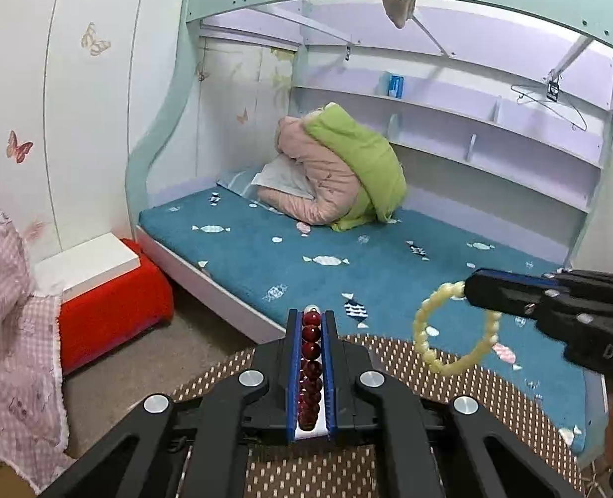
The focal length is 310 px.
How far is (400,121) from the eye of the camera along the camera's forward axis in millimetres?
1538

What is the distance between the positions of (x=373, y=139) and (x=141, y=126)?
43.27 inches

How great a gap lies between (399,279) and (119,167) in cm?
127.5

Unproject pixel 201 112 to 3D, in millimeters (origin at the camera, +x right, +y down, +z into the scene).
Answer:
(-541, -700, 1393)

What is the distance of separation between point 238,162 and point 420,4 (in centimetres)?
144.2

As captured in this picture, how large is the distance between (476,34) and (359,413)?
179.6 centimetres

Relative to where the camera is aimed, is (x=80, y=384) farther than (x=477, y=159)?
No

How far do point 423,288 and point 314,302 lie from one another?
414 mm

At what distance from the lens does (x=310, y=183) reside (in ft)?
4.570

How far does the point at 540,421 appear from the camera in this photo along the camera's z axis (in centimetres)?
28.5

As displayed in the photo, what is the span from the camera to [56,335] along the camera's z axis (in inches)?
29.68

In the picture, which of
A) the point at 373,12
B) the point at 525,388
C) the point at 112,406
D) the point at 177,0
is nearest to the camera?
the point at 525,388

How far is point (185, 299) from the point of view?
1459 mm

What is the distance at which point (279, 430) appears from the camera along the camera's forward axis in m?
0.066

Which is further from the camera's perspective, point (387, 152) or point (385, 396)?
point (387, 152)

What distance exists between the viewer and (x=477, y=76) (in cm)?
124.5

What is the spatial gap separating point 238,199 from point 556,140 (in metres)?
1.709

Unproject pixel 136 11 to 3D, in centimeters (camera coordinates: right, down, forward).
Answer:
(-73.2, -100.4, 84.3)

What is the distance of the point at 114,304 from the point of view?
993 millimetres

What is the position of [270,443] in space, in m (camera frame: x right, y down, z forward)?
(-0.009, 0.050, 0.067)

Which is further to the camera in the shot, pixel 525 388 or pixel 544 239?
pixel 544 239

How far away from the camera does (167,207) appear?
1376 mm

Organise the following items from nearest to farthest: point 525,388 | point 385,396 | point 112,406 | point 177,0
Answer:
point 385,396 < point 525,388 < point 112,406 < point 177,0
